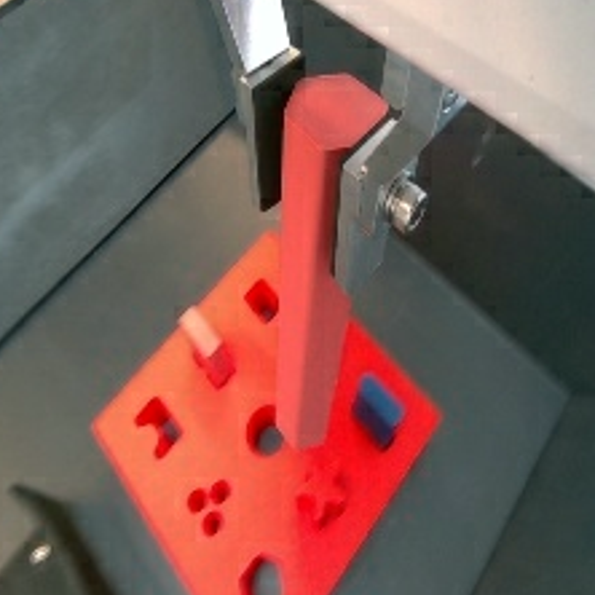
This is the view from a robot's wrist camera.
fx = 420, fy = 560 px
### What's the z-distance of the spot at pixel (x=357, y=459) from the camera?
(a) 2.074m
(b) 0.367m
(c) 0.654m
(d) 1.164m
(b) 0.367m

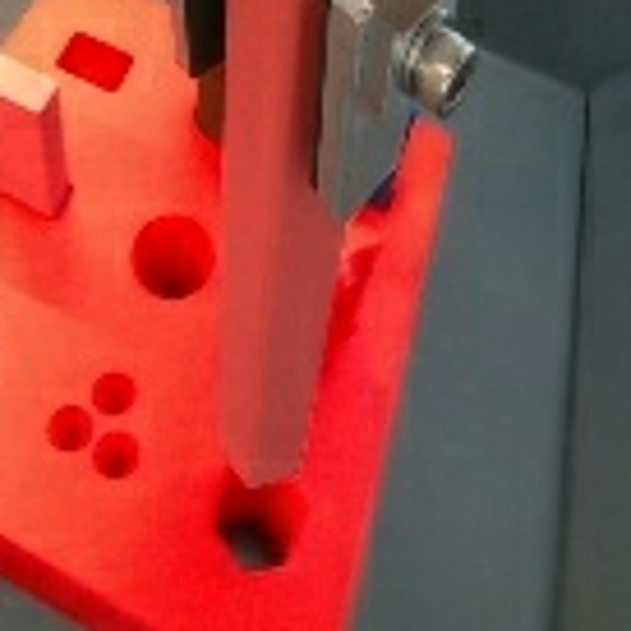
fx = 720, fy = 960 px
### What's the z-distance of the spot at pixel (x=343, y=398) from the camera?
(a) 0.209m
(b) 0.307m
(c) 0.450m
(b) 0.307m

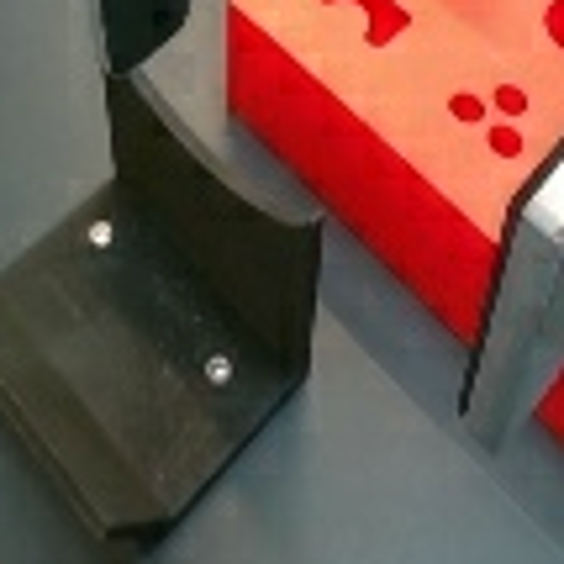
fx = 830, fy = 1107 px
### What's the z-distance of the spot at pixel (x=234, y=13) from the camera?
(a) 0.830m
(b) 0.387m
(b) 0.387m

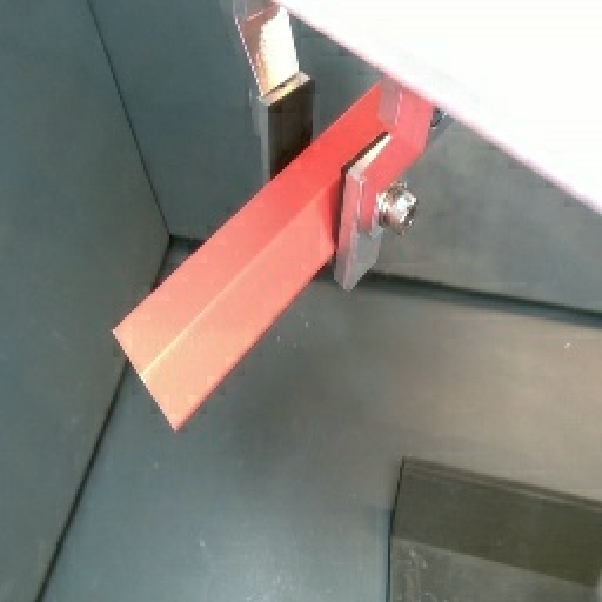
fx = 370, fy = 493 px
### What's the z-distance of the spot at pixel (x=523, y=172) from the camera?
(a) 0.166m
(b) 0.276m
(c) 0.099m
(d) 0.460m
(b) 0.276m

